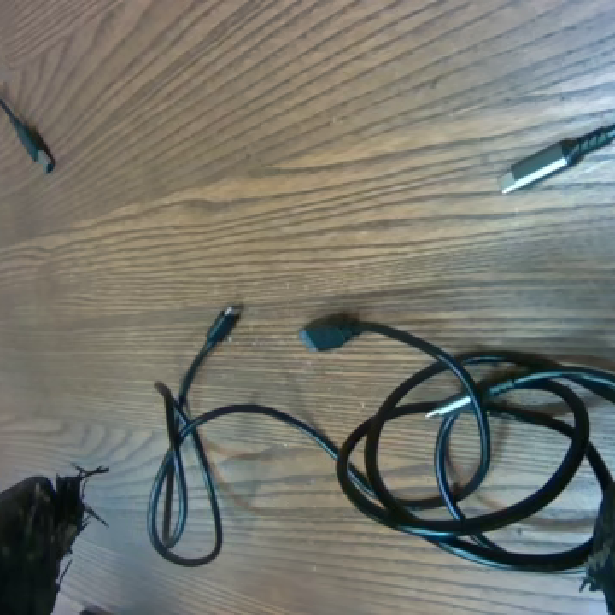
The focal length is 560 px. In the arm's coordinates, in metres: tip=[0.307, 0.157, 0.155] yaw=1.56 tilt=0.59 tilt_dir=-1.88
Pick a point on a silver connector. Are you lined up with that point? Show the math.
Silver connector: at (545, 163)
Spot straight below the gripper: (558, 303)
Offset right in the image ~ -0.009 m
Offset up in the image ~ 0.056 m
Image right, in the arm's axes = (cos(yaw), sin(yaw)) = (cos(1.56), sin(1.56)) = (0.011, 1.000)
Image up, in the arm's axes = (-sin(yaw), cos(yaw)) = (-1.000, 0.011)
Move = offset right * image right + offset up * image up = -0.009 * (0.011, 1.000) + 0.056 * (-1.000, 0.011) = (-0.056, -0.008) m
New position = tip + move = (0.307, 0.157) + (-0.056, -0.008) = (0.251, 0.149) m
Length of the move = sqrt((-0.056)**2 + (-0.008)**2) = 0.057 m
Lined up (within 0.02 m)? 0.057 >= 0.02, so no
